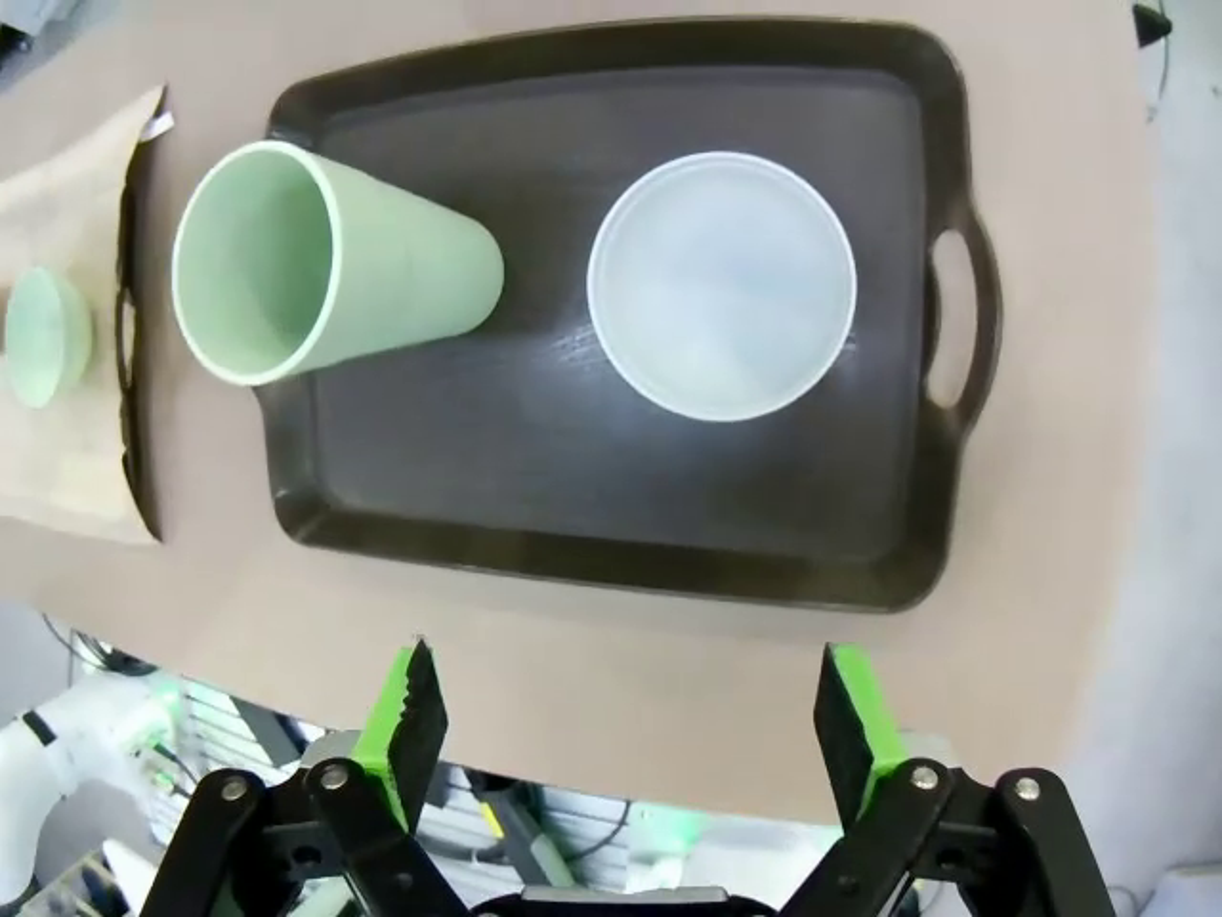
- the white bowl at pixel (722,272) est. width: 11.4 centimeters
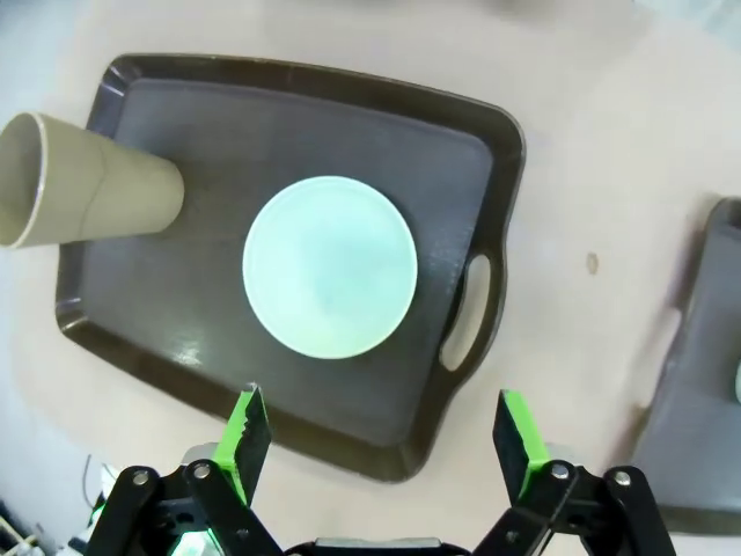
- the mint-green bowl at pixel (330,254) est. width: 11.5 centimeters
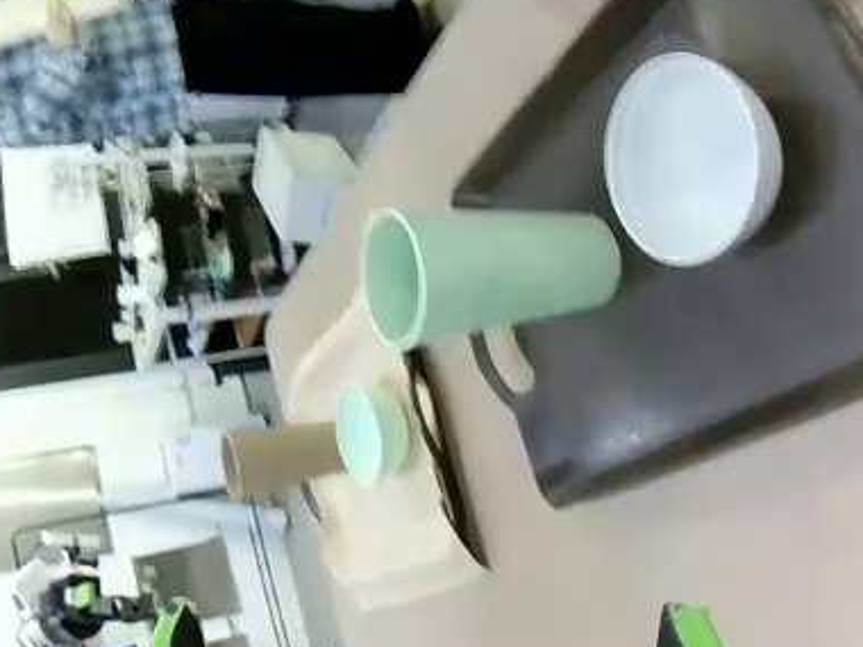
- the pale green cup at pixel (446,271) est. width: 7.2 centimeters
